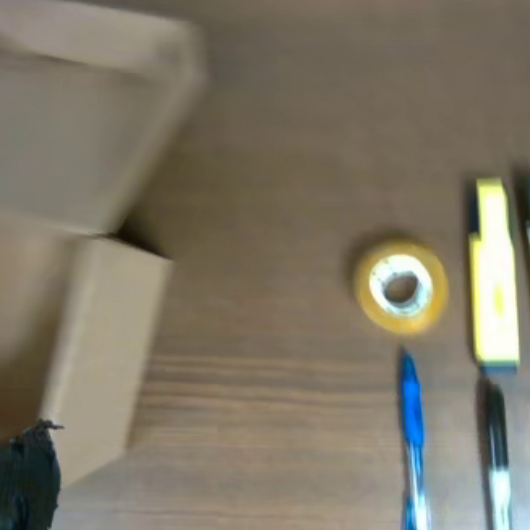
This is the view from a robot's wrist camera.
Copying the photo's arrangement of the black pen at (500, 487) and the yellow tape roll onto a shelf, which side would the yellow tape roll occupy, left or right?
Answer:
Left.
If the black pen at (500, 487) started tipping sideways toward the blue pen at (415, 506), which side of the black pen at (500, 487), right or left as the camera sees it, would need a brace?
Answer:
Left.
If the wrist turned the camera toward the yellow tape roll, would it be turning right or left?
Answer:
Right.
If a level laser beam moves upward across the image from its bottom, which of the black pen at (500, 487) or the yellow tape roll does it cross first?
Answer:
The black pen.
